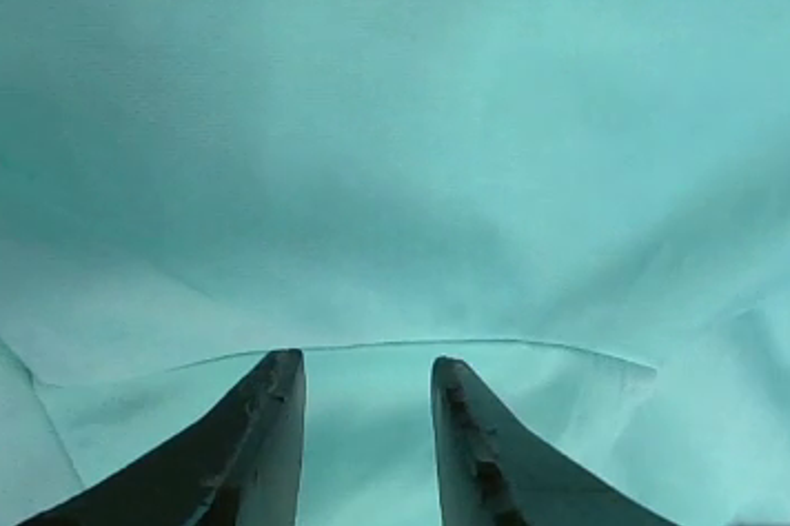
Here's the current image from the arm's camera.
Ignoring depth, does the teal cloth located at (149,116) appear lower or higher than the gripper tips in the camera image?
Higher.
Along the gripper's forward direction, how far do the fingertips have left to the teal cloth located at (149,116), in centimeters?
5.9
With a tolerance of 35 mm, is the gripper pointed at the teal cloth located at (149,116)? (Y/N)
N.
